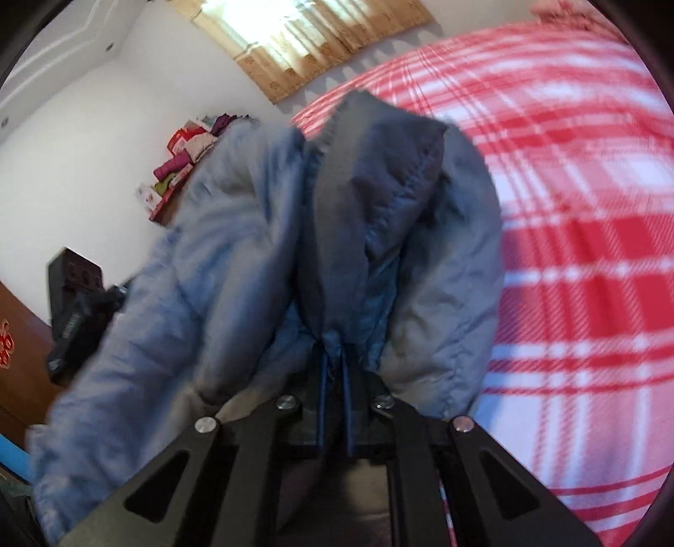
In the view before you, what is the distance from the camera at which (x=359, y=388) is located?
3.46 inches

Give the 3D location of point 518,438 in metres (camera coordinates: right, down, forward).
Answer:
(0.080, 0.064, 0.072)

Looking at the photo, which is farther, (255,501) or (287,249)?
(287,249)

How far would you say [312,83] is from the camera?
1.612 meters

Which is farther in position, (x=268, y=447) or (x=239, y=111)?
(x=239, y=111)

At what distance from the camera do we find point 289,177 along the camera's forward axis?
107 mm

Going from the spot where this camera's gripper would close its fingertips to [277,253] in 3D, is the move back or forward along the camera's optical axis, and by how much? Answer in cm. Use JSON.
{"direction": "back", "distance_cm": 2.1}

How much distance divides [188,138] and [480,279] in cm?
242.5

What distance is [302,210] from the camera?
4.27 inches

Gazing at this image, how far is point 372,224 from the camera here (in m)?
0.108

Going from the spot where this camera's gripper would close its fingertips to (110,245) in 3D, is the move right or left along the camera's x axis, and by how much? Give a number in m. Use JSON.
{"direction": "left", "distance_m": 1.652}

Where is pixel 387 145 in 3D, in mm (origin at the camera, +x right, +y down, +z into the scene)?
(25, -61, 96)

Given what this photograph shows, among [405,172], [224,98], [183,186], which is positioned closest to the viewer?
[405,172]

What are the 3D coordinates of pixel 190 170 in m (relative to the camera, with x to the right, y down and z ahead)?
(-0.928, -0.786, 1.412)

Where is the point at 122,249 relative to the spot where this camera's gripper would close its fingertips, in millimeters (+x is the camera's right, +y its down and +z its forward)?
(-1580, -328, 1355)

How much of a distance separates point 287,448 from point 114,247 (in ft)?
7.041

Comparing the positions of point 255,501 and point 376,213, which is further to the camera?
point 376,213

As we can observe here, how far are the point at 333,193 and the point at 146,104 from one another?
2.818m

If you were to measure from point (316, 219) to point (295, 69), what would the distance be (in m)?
2.170

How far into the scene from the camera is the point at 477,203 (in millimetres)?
105

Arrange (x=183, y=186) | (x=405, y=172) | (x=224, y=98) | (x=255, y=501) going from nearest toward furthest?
(x=255, y=501) → (x=405, y=172) → (x=183, y=186) → (x=224, y=98)

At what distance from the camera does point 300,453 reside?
65 millimetres

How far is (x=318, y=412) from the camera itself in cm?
7.7

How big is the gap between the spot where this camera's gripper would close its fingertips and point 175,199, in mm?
1785

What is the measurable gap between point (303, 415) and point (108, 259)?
2.122 meters

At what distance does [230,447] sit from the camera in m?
0.063

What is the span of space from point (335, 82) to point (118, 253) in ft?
7.071
